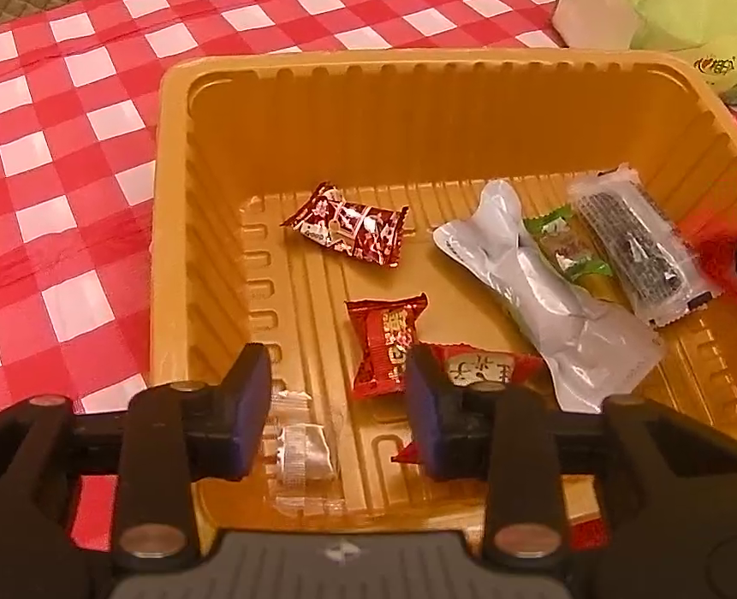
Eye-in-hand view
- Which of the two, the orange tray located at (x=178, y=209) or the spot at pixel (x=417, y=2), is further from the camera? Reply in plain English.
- The spot at pixel (x=417, y=2) is the more distant one.
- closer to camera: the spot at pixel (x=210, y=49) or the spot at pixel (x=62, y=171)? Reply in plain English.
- The spot at pixel (x=62, y=171) is closest.
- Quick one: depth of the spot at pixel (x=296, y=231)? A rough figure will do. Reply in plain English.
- I'd say 287 mm.
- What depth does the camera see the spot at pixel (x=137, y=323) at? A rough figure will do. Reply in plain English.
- Its depth is about 257 mm.
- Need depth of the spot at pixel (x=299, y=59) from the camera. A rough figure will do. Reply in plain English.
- Estimated at 265 mm.
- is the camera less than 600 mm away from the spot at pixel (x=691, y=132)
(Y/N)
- Y
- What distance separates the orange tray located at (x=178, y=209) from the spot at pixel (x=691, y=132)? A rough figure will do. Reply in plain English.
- About 253 mm.
